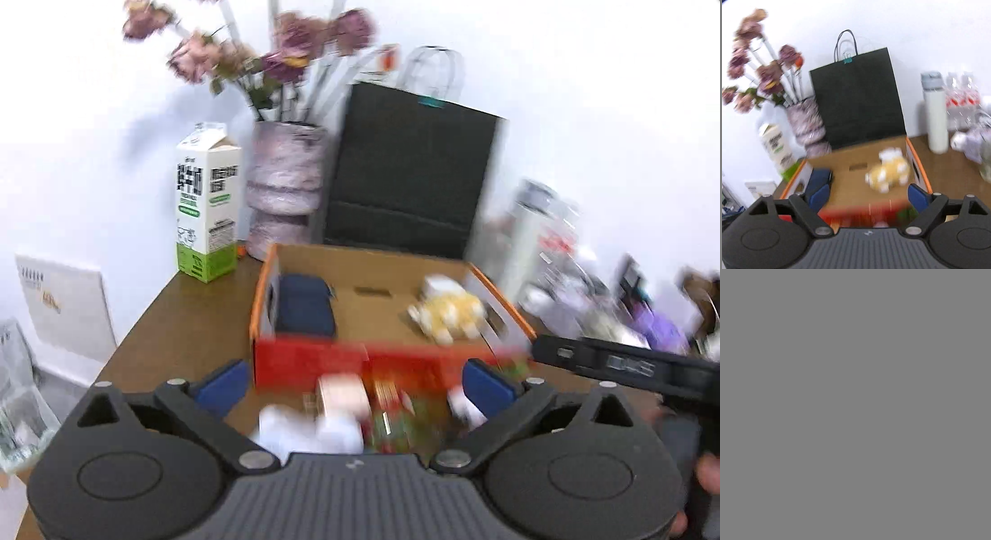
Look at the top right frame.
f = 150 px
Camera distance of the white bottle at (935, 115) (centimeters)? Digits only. 36.9
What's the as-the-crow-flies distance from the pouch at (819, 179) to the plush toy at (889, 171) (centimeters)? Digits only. 20.0
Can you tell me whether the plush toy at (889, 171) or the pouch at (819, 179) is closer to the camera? plush toy
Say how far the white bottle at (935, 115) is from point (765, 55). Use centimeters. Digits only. 68.6
